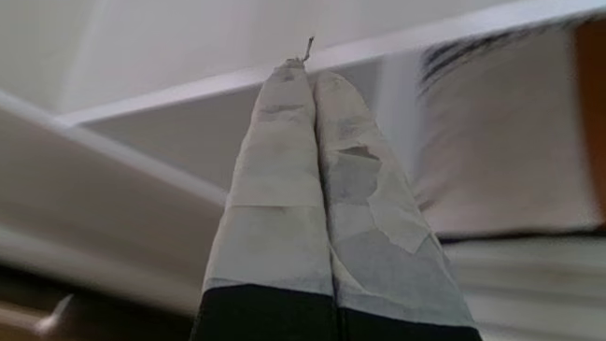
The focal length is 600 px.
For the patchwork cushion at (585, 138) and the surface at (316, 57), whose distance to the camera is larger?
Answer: the patchwork cushion at (585, 138)
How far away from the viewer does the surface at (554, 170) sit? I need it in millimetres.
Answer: 562 mm
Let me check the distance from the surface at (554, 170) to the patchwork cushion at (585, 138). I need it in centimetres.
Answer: 3.9 cm
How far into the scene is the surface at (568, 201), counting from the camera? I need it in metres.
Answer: 0.551 m
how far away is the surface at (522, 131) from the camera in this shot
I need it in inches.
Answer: 23.2 in
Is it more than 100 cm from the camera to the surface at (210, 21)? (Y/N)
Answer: N
